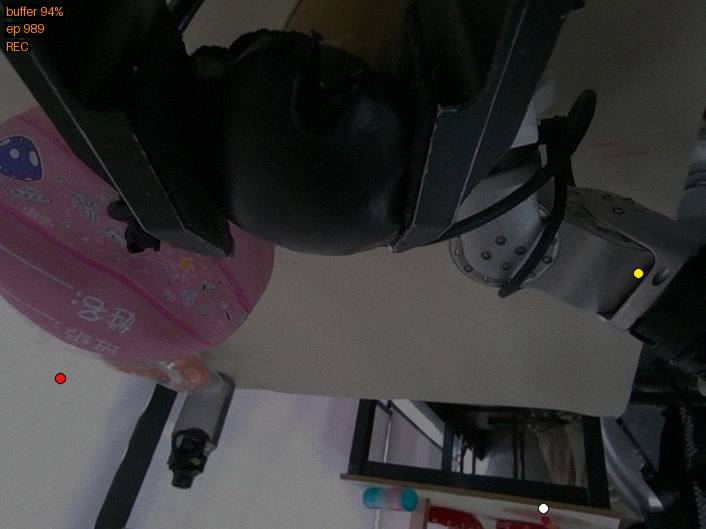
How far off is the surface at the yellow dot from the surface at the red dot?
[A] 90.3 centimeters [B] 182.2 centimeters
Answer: A
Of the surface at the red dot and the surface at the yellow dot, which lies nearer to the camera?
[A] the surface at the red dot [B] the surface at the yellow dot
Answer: B
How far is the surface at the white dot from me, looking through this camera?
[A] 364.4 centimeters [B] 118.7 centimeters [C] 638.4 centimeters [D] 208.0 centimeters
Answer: B
